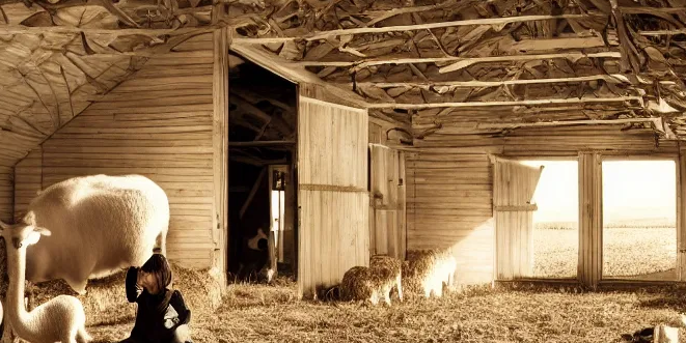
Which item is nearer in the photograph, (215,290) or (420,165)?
(215,290)

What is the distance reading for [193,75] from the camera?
10.5 meters

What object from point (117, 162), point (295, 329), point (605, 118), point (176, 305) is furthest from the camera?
point (605, 118)

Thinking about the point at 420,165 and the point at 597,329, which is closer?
the point at 597,329

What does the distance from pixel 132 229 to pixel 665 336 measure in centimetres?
540

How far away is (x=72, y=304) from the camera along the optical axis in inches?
238

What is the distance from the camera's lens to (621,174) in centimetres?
4697

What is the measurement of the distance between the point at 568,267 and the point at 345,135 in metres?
9.92

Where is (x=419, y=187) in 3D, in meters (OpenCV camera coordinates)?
(1.61, 0.32, 17.39)

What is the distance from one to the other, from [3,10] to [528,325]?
653 cm

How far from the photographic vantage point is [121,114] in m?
10.8

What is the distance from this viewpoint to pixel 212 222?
1020cm

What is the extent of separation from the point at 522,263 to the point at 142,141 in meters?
9.19

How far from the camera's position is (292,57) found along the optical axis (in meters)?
11.4

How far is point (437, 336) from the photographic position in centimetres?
844

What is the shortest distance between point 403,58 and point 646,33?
117 inches

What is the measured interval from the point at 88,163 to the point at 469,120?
795cm

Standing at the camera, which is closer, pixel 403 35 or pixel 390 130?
pixel 403 35

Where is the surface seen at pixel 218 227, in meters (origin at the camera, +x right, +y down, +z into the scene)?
(-1.51, 0.68, 10.20)

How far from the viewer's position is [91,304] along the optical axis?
9.03 metres

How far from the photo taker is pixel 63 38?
9613 millimetres

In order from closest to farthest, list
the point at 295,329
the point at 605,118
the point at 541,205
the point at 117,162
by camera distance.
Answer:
1. the point at 295,329
2. the point at 117,162
3. the point at 605,118
4. the point at 541,205

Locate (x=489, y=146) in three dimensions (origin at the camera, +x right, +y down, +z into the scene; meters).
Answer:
(2.99, -0.51, 16.92)
